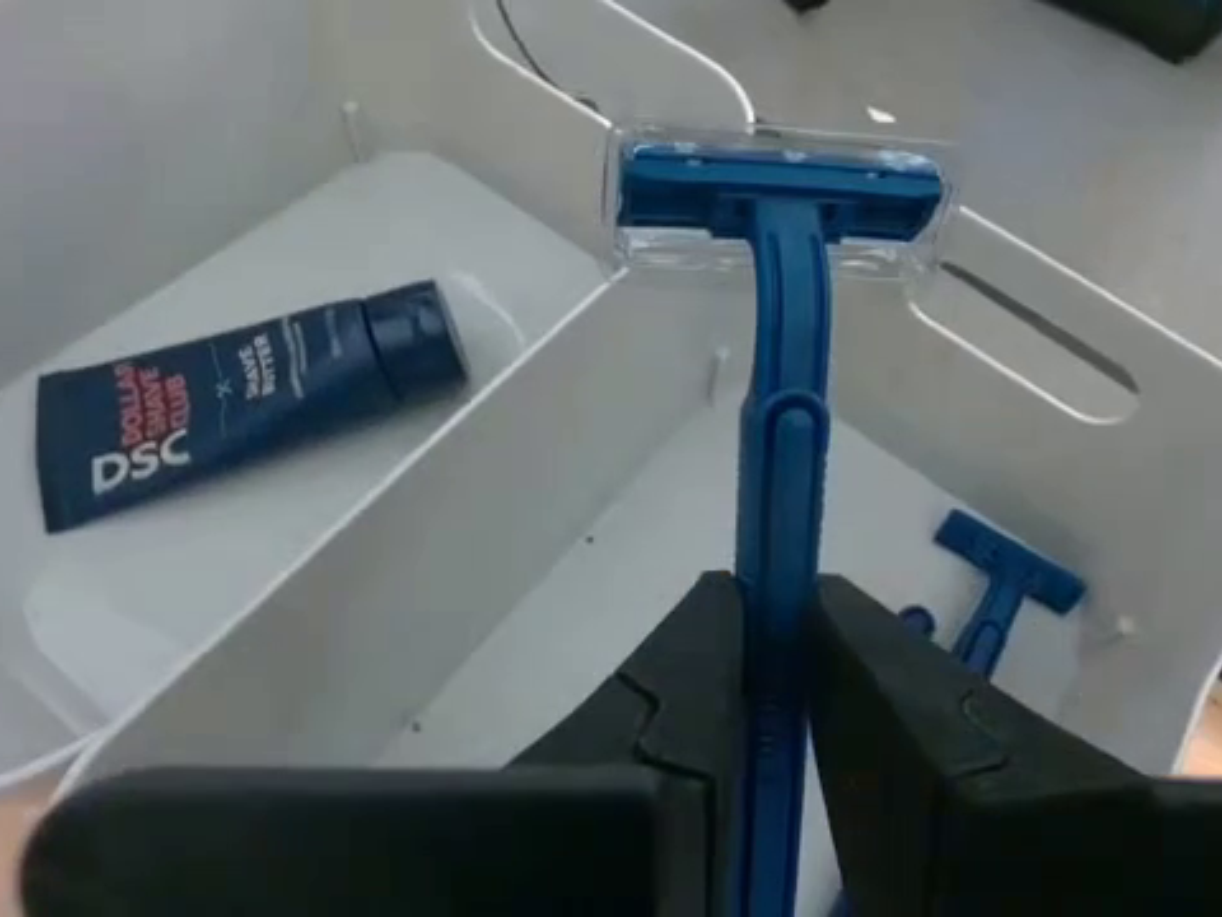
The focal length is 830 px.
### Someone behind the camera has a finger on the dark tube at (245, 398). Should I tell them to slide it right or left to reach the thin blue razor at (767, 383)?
right

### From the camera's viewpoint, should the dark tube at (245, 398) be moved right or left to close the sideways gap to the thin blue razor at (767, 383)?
right

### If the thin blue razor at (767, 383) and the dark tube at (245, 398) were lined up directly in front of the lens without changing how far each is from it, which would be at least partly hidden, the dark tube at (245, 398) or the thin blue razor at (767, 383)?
the dark tube

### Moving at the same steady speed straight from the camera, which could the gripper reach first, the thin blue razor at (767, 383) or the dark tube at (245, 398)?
the thin blue razor

